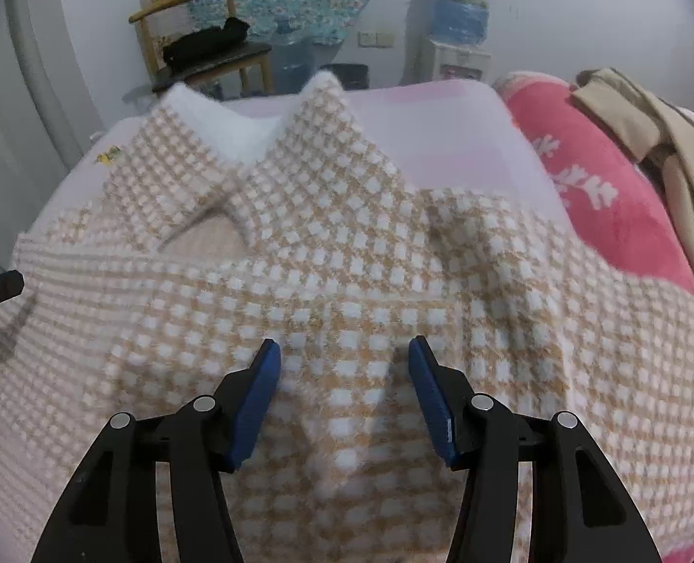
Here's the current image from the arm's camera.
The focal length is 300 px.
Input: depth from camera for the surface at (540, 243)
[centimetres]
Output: 12.5 centimetres from the camera.
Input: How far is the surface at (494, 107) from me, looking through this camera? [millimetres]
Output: Approximately 225 millimetres.
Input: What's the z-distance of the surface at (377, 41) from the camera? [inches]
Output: I'd say 41.9 inches.
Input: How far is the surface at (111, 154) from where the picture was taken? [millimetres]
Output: 248 millimetres.
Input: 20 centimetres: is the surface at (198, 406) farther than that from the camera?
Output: No.
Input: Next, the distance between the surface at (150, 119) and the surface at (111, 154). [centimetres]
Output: My estimate is 15.2 centimetres.
